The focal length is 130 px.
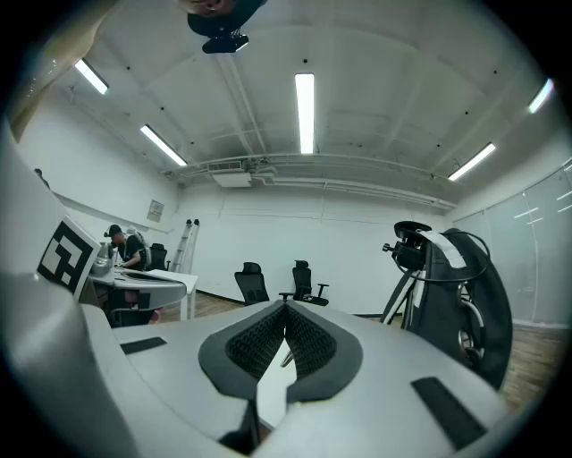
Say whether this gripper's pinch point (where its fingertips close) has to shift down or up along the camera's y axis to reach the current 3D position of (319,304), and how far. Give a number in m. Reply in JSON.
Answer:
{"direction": "down", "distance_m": 1.167}

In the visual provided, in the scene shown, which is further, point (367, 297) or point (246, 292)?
point (367, 297)

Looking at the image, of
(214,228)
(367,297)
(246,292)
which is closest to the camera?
(246,292)

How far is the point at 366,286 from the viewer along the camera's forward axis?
2.535m

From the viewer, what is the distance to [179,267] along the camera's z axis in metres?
2.822

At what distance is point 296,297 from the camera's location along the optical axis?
2.247 metres

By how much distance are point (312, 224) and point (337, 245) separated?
0.705 meters

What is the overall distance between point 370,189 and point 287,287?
276.6 cm

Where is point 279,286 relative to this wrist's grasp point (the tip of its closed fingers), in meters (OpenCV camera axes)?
(-0.139, 1.075, 2.619)

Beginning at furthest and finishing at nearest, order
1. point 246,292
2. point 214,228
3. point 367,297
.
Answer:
point 214,228 → point 367,297 → point 246,292

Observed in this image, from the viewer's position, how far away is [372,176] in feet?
9.514

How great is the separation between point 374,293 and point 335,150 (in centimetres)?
336.6

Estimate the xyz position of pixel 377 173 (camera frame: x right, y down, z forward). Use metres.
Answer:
(2.302, -1.514, 2.851)

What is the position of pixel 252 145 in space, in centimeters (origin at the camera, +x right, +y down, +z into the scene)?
(-74.9, -195.0, 263.8)

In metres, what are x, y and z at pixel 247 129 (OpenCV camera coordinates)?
(-0.781, -2.076, 2.246)

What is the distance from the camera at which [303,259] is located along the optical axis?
110.20 inches

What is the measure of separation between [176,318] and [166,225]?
281.5 cm

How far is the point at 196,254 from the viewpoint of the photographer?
10.062 feet

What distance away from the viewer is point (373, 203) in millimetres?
2925

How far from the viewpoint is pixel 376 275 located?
8.376ft

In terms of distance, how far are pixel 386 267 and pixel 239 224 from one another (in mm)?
3533

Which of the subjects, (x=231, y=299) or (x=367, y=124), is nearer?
(x=367, y=124)

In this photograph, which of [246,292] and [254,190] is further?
[254,190]

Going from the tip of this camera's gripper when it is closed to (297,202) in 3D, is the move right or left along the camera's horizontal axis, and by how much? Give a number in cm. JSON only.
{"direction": "right", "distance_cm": 26.3}

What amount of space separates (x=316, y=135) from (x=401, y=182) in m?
2.492

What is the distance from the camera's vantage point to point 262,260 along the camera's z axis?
9.431 feet

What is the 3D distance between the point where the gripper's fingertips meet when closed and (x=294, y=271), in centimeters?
246.1
